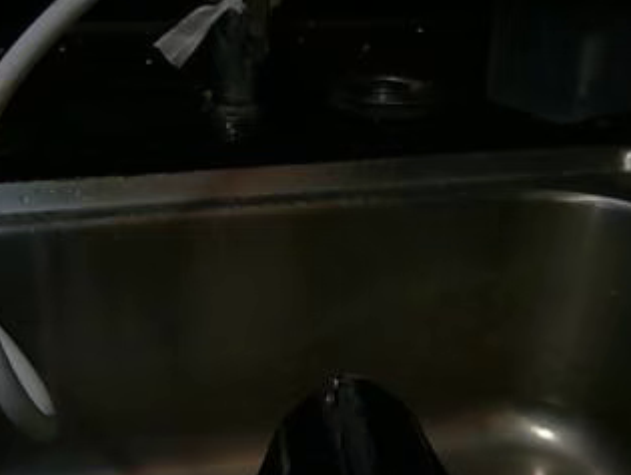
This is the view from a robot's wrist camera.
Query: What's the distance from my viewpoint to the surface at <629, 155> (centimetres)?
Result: Around 55.1 centimetres.
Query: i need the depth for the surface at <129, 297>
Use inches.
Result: 18.4 inches or so.
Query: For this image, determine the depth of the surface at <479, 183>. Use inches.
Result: I'd say 20.7 inches.
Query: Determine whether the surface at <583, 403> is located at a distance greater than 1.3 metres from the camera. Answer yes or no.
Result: No
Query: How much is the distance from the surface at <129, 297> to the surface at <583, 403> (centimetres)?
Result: Straight line: 31.3 centimetres.
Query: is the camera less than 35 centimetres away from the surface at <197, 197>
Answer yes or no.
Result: No
